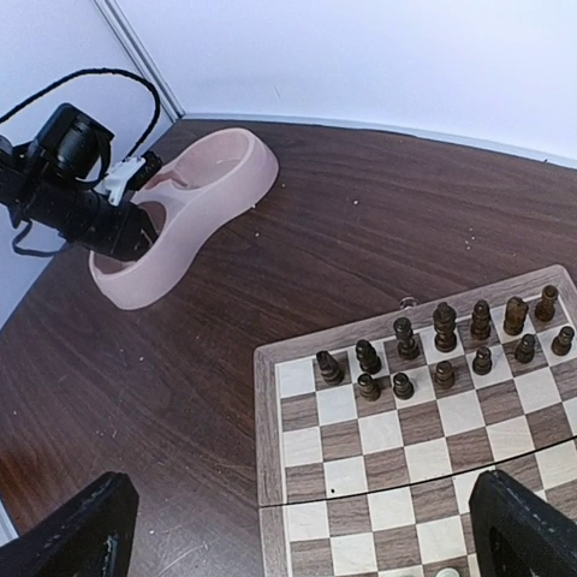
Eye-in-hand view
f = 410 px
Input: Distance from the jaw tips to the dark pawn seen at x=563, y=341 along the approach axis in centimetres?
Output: 15.2 centimeters
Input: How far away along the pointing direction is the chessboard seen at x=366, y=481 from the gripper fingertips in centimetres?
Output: 12.7 centimeters
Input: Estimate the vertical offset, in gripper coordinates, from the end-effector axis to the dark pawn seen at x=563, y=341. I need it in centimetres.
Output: down: 5.1 centimeters
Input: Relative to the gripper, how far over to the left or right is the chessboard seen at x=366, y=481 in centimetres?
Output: right: 4.7 centimeters
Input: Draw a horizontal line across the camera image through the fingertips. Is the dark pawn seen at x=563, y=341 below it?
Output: no
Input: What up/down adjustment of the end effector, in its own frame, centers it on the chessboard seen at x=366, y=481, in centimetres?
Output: down: 14.9 centimeters
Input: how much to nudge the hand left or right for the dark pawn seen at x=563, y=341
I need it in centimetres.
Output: right: 19.0 centimeters
